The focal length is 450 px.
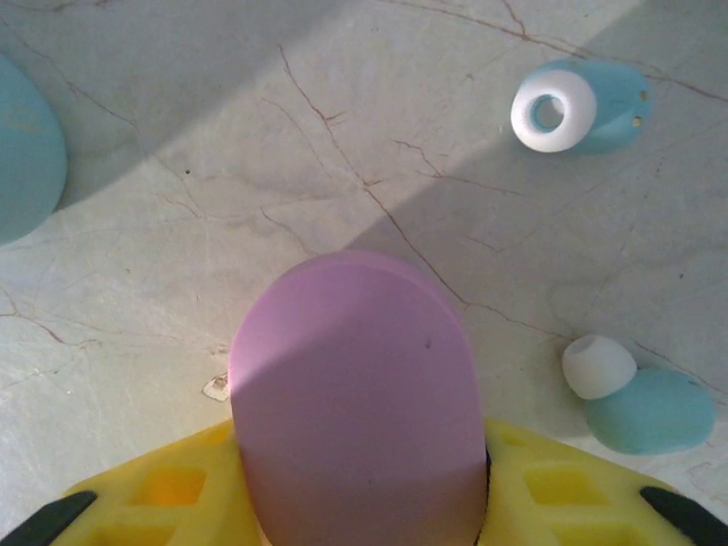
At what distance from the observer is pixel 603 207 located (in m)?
0.086

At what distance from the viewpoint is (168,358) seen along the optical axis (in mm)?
98

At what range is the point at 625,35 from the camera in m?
0.080

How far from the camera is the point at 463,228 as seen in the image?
89mm

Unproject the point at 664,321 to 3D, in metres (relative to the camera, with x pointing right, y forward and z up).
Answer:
(0.062, 0.089, -0.009)

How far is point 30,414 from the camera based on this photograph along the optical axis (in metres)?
0.103

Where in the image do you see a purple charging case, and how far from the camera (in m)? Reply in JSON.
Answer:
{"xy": [358, 398], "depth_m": 0.070}

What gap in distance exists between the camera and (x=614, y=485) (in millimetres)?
63

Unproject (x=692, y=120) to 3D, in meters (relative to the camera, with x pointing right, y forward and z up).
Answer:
(0.062, 0.082, 0.029)

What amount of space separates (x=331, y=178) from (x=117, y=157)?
0.144 feet

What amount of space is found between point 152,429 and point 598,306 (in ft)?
0.329

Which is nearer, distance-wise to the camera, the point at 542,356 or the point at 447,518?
the point at 447,518

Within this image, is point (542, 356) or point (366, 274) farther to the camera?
point (542, 356)

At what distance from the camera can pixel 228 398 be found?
3.88 inches

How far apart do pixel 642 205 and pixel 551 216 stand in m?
0.017

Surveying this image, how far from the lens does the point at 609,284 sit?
0.291 ft

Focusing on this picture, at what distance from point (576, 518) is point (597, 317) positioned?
4.6 cm
